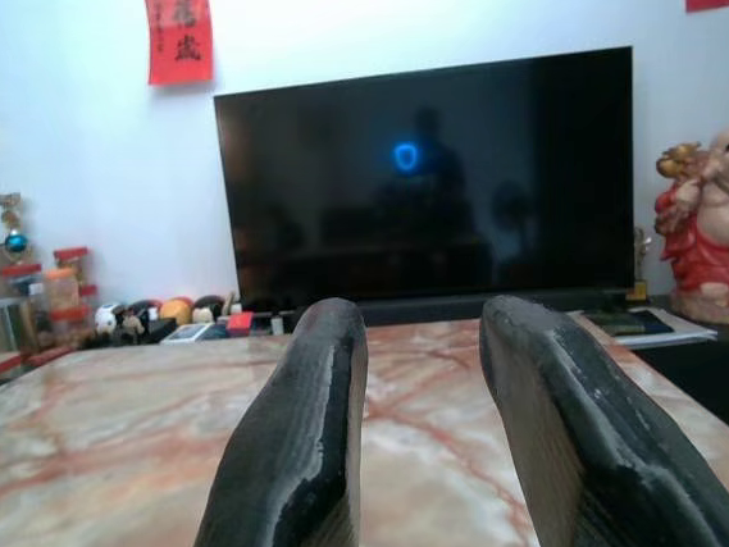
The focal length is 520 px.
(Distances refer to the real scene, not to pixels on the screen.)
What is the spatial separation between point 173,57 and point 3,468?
4.333 feet

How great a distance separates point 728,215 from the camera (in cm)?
116.6

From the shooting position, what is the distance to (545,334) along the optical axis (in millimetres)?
77

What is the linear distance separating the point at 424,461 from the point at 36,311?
4.691 ft

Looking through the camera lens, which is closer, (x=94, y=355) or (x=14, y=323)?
(x=94, y=355)

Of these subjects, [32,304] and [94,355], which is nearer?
[94,355]

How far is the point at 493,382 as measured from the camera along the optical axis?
0.098m

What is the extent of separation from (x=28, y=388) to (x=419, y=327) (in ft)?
1.937

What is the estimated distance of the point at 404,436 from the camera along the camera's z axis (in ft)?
1.509

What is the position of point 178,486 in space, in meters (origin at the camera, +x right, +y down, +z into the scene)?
(-0.154, 0.176, 0.421)

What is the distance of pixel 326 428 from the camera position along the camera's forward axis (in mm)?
62

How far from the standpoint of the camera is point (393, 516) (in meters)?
0.348

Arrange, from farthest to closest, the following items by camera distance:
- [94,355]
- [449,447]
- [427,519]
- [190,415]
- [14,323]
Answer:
[14,323]
[94,355]
[190,415]
[449,447]
[427,519]

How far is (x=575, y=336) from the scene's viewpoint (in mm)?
76

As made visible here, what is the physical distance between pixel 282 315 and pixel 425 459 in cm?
101.8

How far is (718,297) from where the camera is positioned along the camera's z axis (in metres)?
1.161

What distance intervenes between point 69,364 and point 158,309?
71.7 centimetres

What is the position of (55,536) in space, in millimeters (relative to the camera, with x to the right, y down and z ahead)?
(-225, 192, 372)

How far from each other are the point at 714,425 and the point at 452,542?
0.264 meters

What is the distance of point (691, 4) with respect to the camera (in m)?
1.335

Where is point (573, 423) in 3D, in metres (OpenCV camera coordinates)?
(0.026, 0.019, 0.063)

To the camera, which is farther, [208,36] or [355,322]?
[208,36]

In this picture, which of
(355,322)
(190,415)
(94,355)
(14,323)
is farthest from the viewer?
(14,323)
